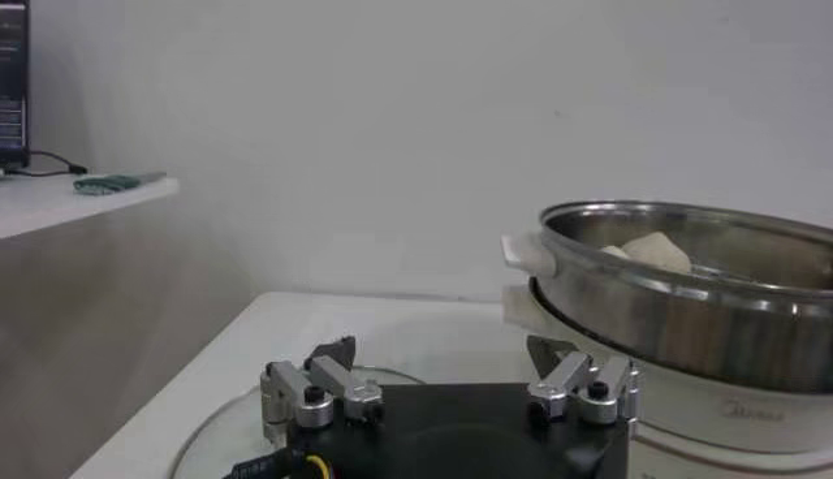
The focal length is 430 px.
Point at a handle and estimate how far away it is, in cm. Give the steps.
Pixel: (527, 257)
Endpoints: (504, 254), (551, 254)
Size in pixels = 551 − 504 = 47 px
True size ≈ 4.2 cm
Distance = focal length × true size ÷ size in pixels = 430 × 4.2 ÷ 47 = 38.4 cm
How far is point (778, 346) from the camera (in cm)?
27.1
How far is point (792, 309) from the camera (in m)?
0.26
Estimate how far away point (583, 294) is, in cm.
34.3
